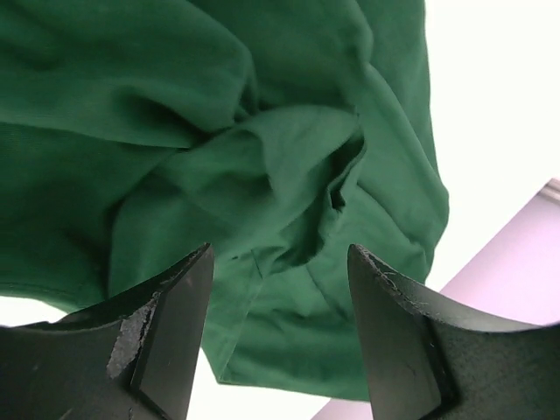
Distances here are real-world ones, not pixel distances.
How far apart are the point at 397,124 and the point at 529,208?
59.7cm

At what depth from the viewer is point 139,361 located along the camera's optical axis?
0.240 ft

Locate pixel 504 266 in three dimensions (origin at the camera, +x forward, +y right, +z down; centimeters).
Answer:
(65.1, 42.5, 10.3)

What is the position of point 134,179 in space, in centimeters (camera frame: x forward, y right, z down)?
(15.4, -6.7, -1.5)

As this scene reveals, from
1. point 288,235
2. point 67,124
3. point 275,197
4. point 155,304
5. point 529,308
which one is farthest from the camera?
point 529,308

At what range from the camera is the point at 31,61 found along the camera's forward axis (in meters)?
0.114

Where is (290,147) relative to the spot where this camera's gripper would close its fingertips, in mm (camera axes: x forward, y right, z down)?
(26, 5, -51)

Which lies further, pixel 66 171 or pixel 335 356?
pixel 335 356

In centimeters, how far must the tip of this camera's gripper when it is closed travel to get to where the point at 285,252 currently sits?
9.6

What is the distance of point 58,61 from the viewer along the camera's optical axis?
0.116m

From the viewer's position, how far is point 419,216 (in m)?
0.353

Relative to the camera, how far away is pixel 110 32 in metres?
0.118

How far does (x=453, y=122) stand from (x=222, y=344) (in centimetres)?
28.6

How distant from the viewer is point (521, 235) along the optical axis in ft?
2.180

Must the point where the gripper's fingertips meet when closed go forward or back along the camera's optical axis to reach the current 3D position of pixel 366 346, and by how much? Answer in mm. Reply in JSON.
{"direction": "back", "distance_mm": 32}

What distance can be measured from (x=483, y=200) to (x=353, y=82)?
14.37 inches

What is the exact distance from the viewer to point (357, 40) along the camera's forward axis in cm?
19.4

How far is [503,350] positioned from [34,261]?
0.173 metres

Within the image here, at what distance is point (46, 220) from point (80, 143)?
0.041 meters

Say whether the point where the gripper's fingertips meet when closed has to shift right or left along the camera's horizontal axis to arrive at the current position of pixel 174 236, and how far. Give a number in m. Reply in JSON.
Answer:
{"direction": "left", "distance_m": 0.054}

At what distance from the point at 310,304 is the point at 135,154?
9.97 inches

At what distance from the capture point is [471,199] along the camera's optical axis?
17.74 inches

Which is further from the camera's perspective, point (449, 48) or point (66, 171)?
point (449, 48)

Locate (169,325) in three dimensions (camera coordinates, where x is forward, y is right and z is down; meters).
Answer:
(0.091, -0.030, 0.030)

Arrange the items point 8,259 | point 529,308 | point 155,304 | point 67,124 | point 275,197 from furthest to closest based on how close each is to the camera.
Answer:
point 529,308 > point 275,197 > point 8,259 > point 67,124 > point 155,304

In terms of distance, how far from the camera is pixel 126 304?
0.084 meters

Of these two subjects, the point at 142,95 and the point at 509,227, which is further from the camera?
the point at 509,227
